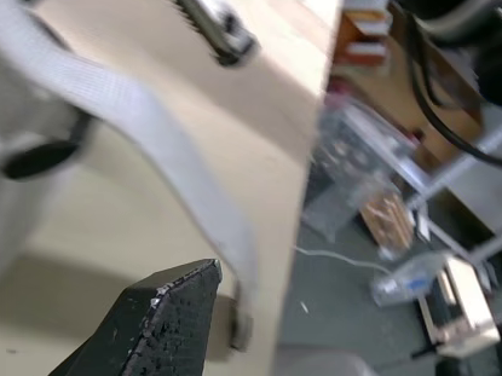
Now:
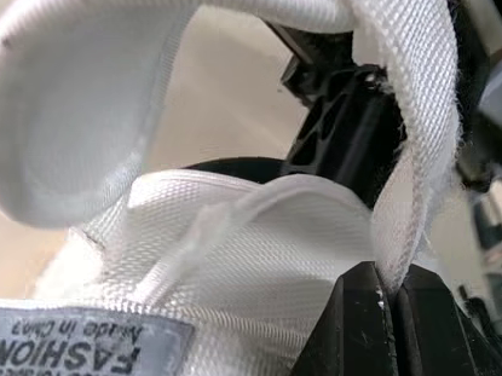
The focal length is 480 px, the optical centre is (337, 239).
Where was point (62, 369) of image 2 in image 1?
out of view
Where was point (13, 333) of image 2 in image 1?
out of view
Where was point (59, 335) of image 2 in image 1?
out of view
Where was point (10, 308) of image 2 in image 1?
out of view
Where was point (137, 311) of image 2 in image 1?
out of view
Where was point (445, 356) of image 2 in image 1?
on the gripper
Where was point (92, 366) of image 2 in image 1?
out of view
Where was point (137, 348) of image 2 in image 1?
out of view
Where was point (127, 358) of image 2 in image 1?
out of view
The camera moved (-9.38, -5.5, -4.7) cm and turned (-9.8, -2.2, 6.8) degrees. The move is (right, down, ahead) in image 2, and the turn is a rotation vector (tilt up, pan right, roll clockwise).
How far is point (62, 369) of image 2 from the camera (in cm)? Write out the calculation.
In image 1: out of view, so can't triangulate
Depth by eye ≈ 6.3 cm
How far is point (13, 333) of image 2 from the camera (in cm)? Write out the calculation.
In image 1: out of view, so can't triangulate
Depth by eye ≈ 6.5 cm
